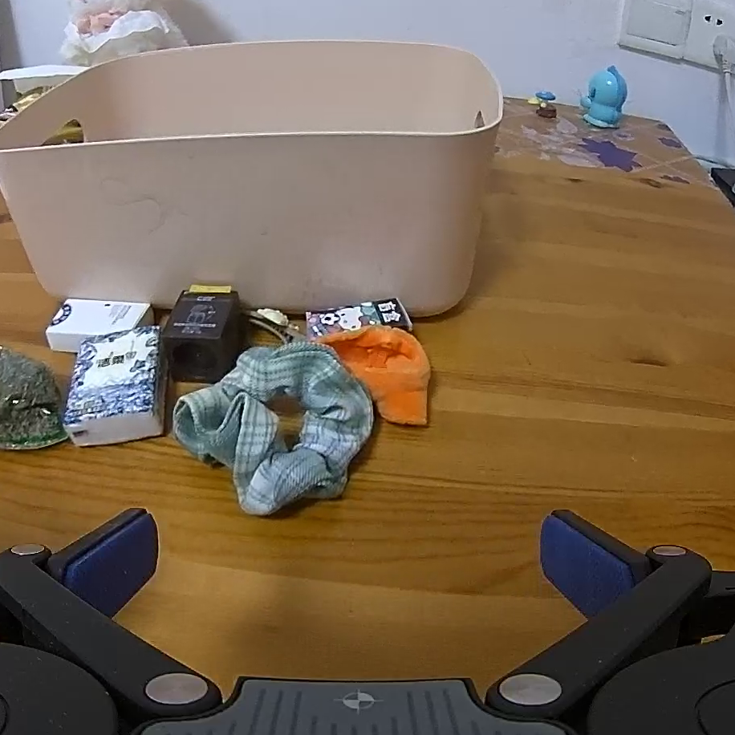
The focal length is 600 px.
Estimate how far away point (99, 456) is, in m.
0.267
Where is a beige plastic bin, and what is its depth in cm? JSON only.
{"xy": [249, 191], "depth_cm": 26.9}
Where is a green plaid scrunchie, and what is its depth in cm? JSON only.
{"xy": [274, 428], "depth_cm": 23.6}
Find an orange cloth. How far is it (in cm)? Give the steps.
Location: (390, 371)
Edges: (356, 330), (429, 413)
Size in the image = sqrt((429 - 356)**2 + (413 - 330)**2) = 111 px
Real size ~ 5.3 cm
Distance = focal length * real size / size in the image = 600 * 5.3 / 111 = 28.6 cm
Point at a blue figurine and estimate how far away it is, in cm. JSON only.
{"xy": [603, 99], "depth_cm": 56.7}
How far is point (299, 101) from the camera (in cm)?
42.2
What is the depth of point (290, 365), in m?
0.254
